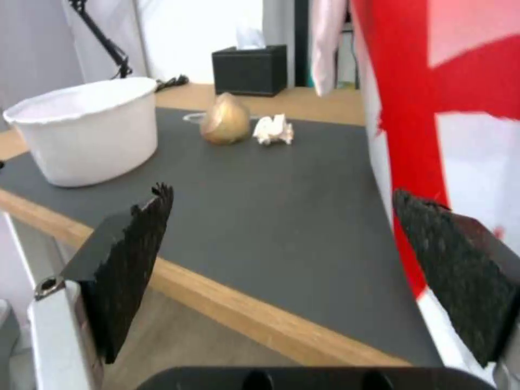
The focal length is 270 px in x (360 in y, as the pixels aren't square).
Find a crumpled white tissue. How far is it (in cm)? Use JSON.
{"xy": [274, 130], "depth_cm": 47.4}
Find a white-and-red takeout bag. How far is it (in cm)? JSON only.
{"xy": [449, 118], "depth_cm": 14.5}
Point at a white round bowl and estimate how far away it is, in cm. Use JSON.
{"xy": [84, 130], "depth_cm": 37.6}
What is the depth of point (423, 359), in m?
0.189
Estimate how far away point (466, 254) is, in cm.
8.1
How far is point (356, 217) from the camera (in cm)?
31.6
